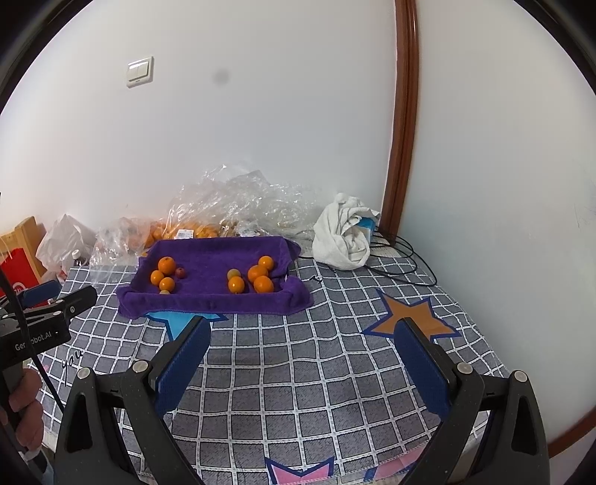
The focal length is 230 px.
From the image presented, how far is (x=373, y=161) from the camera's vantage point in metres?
0.678

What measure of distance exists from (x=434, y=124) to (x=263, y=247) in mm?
575

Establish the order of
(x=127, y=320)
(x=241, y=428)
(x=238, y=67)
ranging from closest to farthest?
(x=241, y=428) < (x=127, y=320) < (x=238, y=67)

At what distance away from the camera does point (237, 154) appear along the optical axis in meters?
0.593

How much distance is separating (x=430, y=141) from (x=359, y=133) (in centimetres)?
21.9

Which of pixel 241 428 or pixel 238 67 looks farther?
pixel 238 67

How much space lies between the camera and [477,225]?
1.323 ft

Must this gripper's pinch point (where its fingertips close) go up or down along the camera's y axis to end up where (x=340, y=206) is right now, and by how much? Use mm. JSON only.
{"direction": "up", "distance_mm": 158}

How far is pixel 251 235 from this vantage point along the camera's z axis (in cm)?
57.9

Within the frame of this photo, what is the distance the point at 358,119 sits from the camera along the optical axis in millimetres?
599

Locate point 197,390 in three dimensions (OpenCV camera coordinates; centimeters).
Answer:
(-14.5, 18.6, 25.2)

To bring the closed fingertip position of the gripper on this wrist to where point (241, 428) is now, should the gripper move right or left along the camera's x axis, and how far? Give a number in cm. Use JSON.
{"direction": "left", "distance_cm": 7.5}

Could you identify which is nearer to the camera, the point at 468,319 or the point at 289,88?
the point at 468,319

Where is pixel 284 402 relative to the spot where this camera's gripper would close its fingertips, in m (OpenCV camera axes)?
(-0.025, 0.154, 0.122)

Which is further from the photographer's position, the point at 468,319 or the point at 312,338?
the point at 468,319

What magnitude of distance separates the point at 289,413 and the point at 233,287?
24.8cm

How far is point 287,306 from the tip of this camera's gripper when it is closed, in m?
0.269

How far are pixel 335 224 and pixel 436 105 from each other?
1.495ft

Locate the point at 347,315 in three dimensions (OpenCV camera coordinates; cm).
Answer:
(7.9, 10.8, 39.1)

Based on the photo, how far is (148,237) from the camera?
519mm

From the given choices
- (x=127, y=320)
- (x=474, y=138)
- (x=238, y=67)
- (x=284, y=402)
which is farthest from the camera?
(x=238, y=67)

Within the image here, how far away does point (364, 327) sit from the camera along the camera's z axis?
1.205 ft

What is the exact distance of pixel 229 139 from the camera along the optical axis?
566 mm

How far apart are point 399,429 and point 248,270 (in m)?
0.412

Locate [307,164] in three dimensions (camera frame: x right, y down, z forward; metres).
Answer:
(0.015, -0.268, 0.649)

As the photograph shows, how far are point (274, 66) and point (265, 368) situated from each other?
2.324 ft

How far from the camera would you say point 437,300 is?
440 mm
